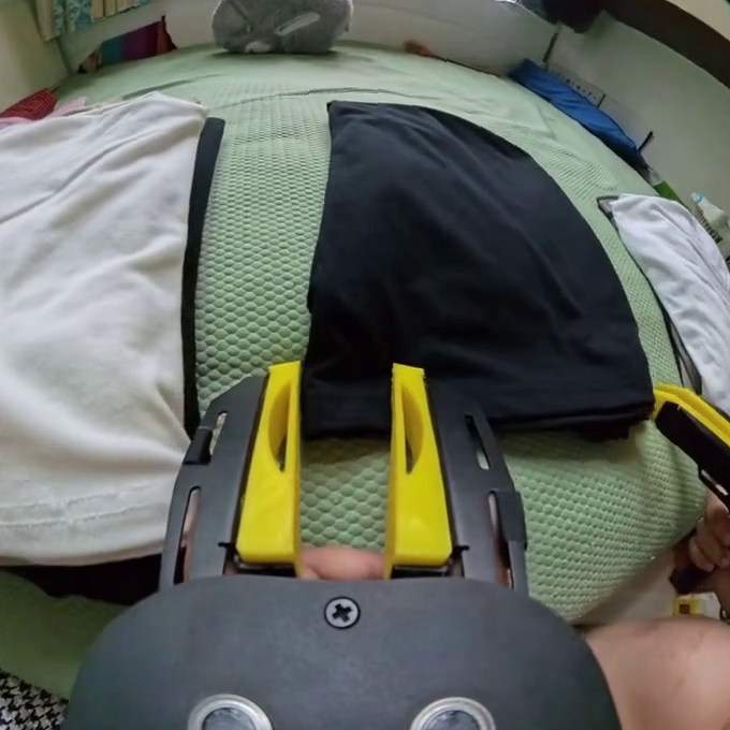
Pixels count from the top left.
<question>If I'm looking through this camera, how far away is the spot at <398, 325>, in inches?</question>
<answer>roughly 8.8 in</answer>
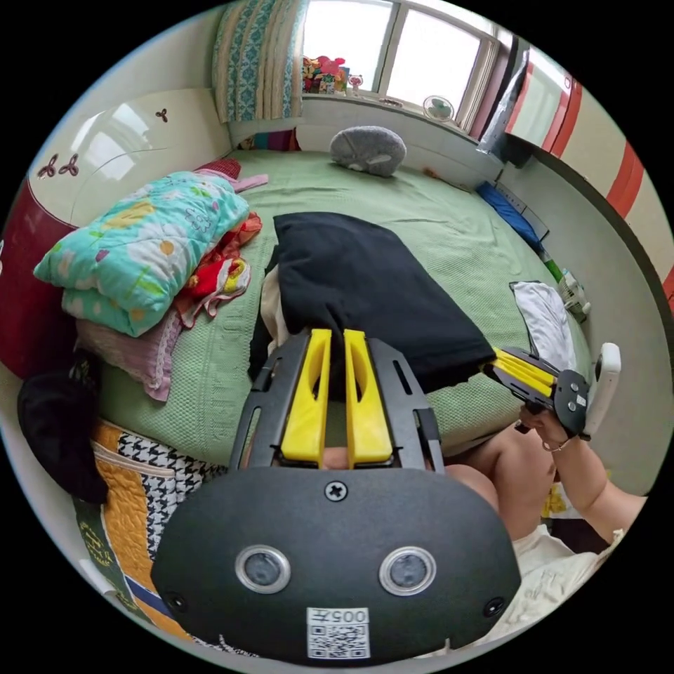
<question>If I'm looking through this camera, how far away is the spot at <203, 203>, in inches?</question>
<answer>roughly 14.5 in</answer>
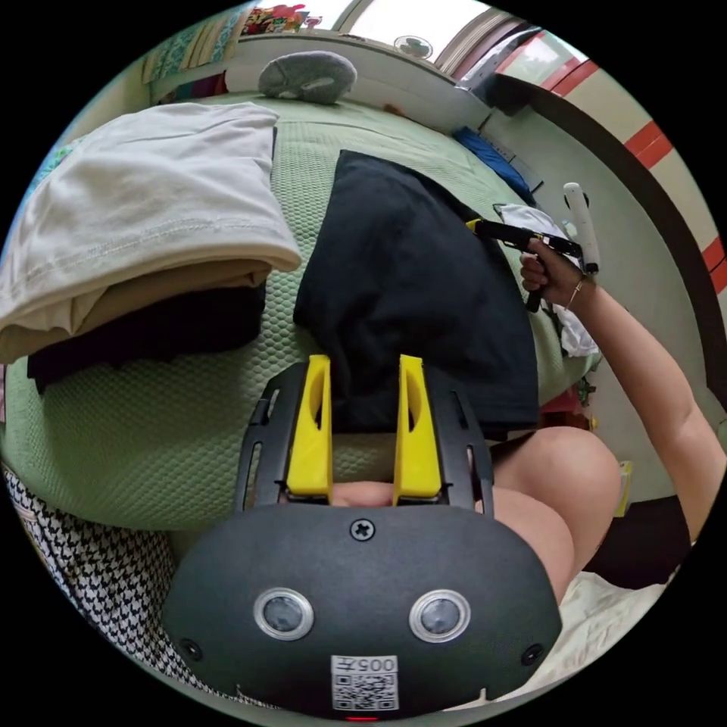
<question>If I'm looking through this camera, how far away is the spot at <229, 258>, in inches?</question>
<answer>roughly 4.1 in</answer>
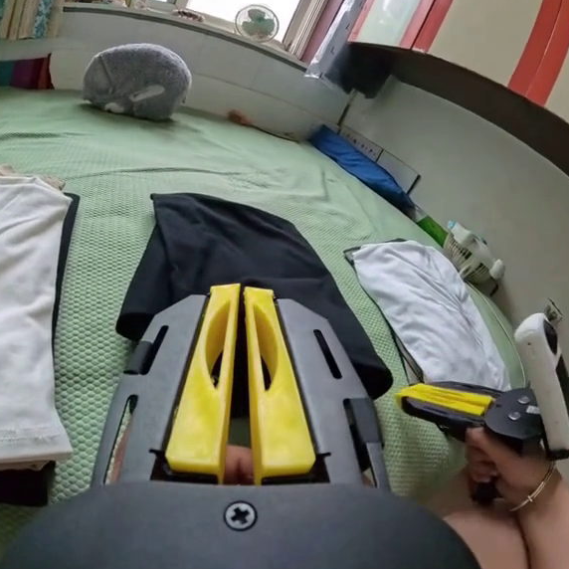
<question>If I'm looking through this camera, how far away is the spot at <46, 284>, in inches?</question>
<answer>roughly 9.4 in</answer>
